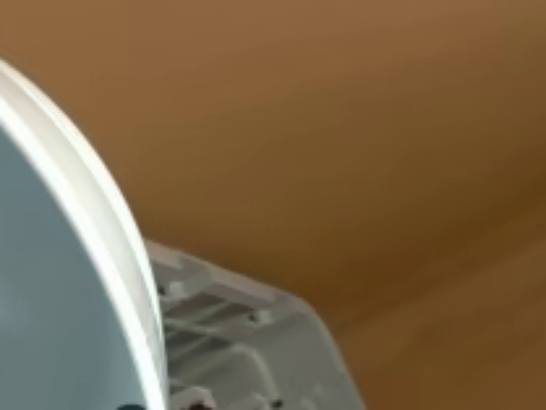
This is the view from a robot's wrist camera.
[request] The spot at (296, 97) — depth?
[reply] about 12.7 inches
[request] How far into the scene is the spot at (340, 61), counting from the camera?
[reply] about 12.3 inches
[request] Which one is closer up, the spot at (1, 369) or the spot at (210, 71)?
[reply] the spot at (1, 369)
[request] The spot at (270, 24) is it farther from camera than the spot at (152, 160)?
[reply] nope
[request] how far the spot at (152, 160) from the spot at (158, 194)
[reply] about 1.1 inches
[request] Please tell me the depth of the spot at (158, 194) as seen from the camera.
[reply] about 13.6 inches
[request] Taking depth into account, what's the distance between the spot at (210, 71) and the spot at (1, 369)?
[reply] about 6.3 inches
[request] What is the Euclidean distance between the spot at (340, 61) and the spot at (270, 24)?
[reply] about 1.9 inches
